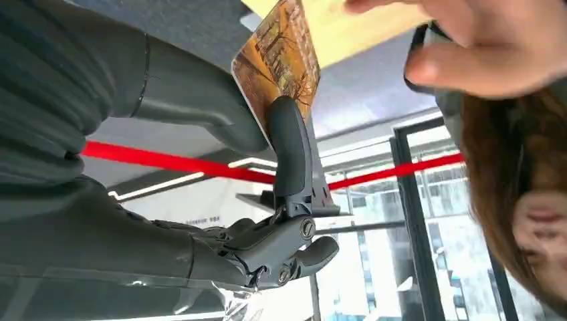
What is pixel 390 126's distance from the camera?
314.2 cm

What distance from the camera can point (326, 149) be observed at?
356.4 centimetres

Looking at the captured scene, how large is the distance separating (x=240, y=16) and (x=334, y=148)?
223.6 centimetres

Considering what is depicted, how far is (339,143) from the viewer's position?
347.2cm

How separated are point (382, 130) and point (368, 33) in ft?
9.347

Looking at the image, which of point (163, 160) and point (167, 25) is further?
point (167, 25)

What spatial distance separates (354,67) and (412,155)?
1604 millimetres

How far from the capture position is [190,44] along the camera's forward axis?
1.729m

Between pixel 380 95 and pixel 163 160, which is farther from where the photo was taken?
pixel 380 95

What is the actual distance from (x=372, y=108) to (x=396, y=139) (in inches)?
25.07

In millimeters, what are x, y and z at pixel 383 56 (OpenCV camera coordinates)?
(659, -701, 1898)

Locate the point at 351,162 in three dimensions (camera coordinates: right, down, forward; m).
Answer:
(0.863, 0.000, 3.683)

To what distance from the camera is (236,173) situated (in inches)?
46.71

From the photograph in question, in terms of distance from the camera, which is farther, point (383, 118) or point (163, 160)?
point (383, 118)

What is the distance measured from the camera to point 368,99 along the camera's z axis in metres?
2.555

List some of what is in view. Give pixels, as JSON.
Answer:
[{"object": "card", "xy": [277, 63]}]

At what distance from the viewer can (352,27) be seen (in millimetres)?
487

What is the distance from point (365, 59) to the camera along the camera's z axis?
6.272 feet
